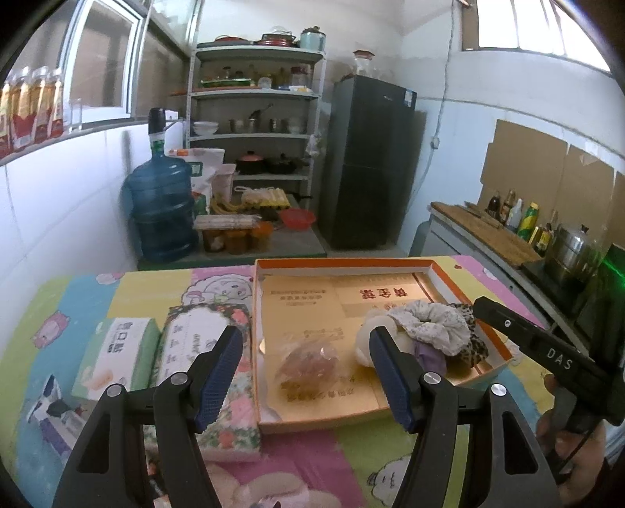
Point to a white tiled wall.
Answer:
(59, 219)

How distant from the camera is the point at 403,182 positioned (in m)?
1.88

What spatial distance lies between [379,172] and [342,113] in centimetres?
55.9

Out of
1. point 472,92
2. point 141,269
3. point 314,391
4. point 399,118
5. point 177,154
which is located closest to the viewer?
point 314,391

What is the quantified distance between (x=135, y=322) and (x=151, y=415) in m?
0.15

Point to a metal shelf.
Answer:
[254,136]

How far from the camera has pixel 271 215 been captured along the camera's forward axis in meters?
1.25

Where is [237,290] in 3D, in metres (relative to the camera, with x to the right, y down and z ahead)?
(-0.096, 0.032, 0.318)

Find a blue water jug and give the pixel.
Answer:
(160, 210)

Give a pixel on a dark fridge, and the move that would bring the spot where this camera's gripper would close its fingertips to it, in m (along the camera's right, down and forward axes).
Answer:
(367,163), offset (0.455, -0.833, 1.570)

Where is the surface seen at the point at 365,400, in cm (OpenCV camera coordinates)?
(5.4, 12.6, 20.0)

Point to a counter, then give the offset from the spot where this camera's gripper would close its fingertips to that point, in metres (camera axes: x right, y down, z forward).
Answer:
(488, 234), offset (0.799, -0.184, 0.718)

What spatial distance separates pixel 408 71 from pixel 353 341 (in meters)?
2.53

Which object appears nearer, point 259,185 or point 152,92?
point 152,92

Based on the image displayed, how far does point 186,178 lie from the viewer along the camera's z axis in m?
0.77

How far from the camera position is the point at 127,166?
26.08 inches

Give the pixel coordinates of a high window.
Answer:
[531,24]

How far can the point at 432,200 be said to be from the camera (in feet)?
5.70

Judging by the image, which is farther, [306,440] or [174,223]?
[174,223]

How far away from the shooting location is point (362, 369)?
23.0 cm

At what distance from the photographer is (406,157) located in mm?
1746

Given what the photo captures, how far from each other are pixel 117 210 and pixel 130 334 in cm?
74.0

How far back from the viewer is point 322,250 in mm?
1010
